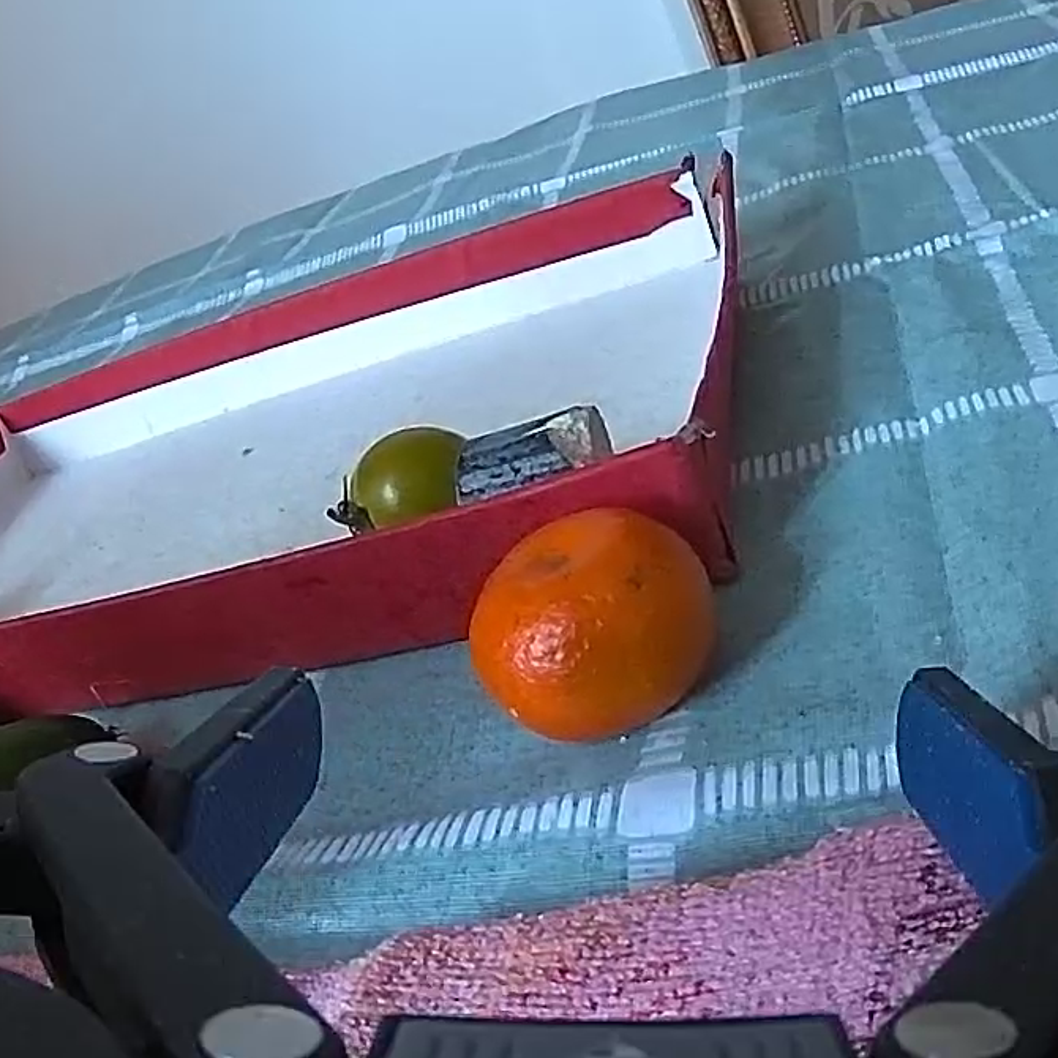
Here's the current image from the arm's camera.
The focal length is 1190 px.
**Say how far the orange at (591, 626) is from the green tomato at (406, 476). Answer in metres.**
0.092 m.

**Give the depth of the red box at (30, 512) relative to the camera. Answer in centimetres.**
42.8 cm.

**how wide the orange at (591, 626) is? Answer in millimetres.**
44 mm.

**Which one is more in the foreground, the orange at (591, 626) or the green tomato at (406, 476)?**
The orange.

